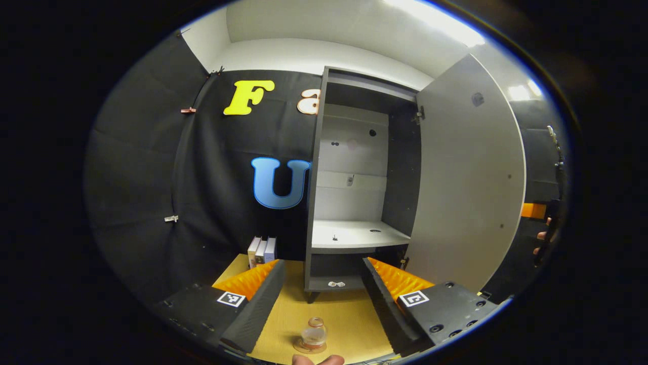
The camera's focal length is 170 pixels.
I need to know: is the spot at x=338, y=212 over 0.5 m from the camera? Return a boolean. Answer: True
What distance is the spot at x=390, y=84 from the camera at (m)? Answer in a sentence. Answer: It's 0.470 m away.
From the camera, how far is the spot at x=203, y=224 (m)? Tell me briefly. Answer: Looks like 0.765 m.
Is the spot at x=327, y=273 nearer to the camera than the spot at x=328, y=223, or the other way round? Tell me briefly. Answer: Closer: the spot at x=327, y=273
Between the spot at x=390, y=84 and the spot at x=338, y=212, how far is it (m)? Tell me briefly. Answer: approx 0.675 m
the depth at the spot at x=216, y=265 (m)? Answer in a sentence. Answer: I'd estimate 0.801 m.
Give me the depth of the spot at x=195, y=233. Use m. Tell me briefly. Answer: Maybe 0.737 m.
